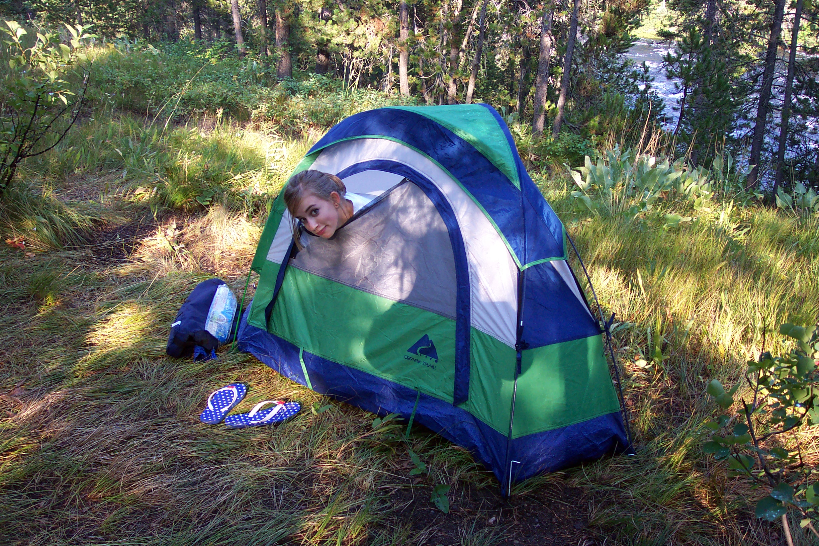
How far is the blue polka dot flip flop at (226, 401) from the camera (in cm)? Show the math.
Endpoints: (240, 383), (202, 422)
Actual size ≈ 28.6 cm
Size in pixels = √((240 − 202)² + (422 − 383)²) = 54 px
Focal length ≈ 500 px
Distance from the camera = focal length × actual size ÷ size in pixels = 500 × 28.6 ÷ 54 = 264.8 cm
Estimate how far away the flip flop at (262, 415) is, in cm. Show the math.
Endpoints: (224, 419), (300, 407)
Actual size ≈ 38.8 cm
Size in pixels = √((300 − 224)² + (419 − 407)²) = 77 px
Distance from the camera = focal length × actual size ÷ size in pixels = 500 × 38.8 ÷ 77 = 251.9 cm
